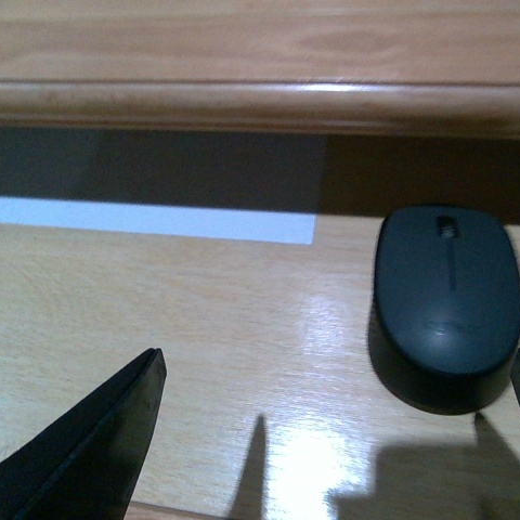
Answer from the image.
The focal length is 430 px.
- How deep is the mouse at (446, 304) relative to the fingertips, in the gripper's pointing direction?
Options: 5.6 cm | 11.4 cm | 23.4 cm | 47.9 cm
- 5.6 cm
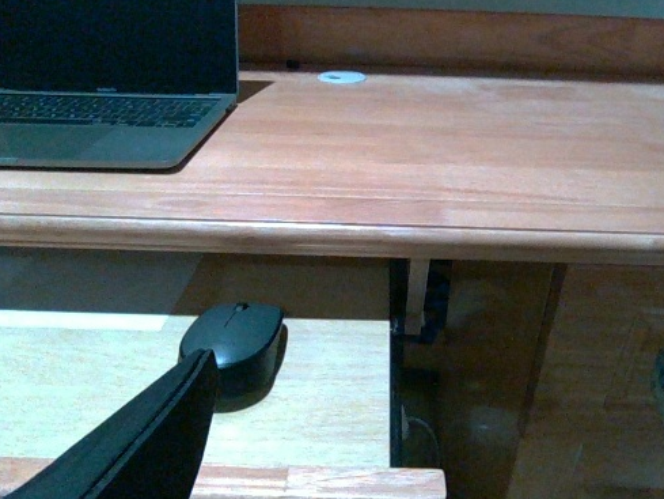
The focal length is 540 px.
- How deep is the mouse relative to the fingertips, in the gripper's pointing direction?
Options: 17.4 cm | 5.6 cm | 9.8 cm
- 17.4 cm
